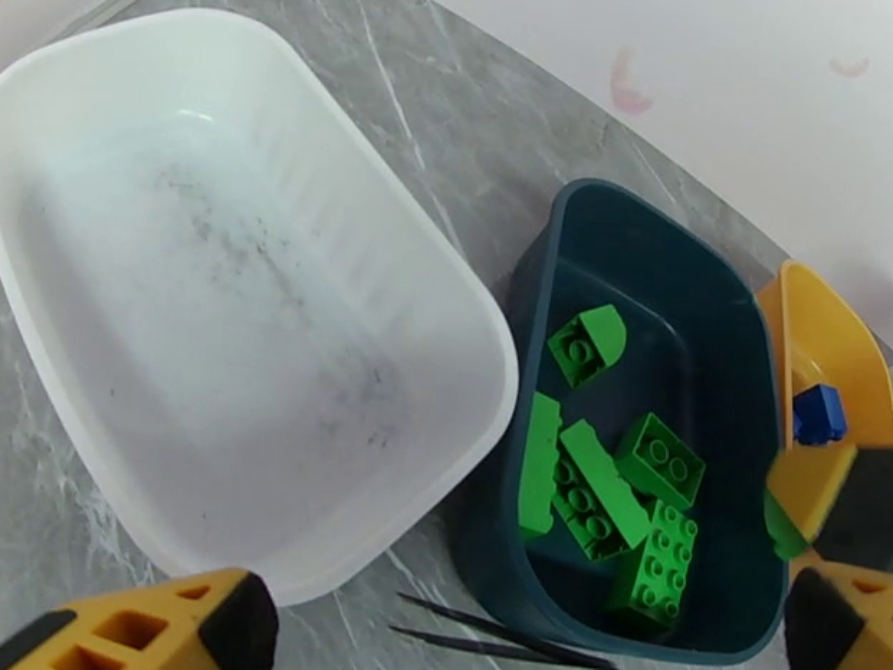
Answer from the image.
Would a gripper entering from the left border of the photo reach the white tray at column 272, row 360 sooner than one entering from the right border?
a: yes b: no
a
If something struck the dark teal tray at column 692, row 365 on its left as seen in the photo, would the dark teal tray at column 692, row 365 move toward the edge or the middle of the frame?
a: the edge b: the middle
a
